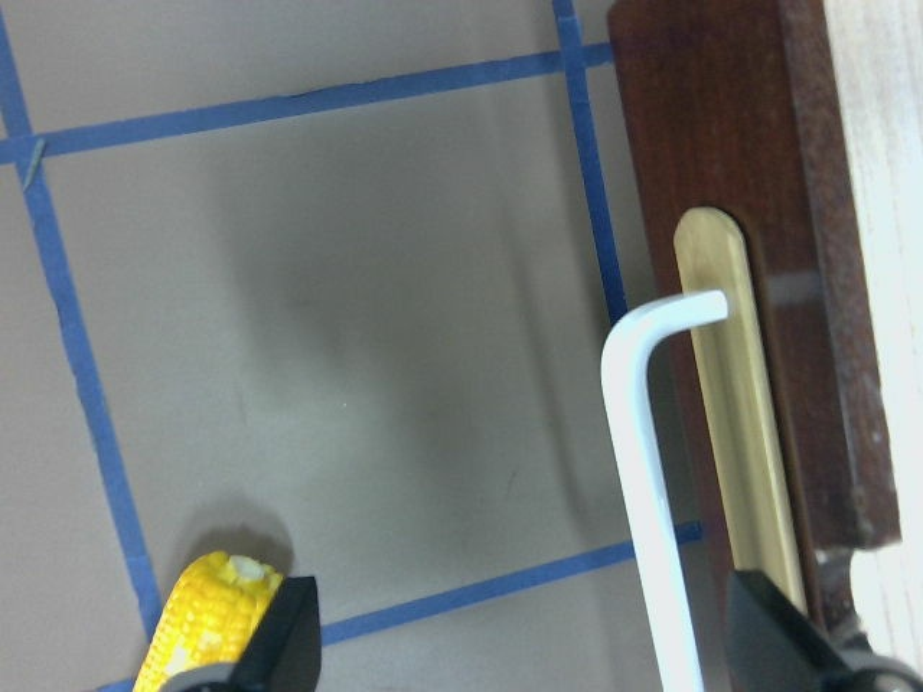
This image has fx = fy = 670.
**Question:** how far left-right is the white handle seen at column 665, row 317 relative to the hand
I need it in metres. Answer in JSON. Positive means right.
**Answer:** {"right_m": 0.037}

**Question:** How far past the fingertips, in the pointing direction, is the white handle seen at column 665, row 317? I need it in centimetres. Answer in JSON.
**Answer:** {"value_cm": 1.3}

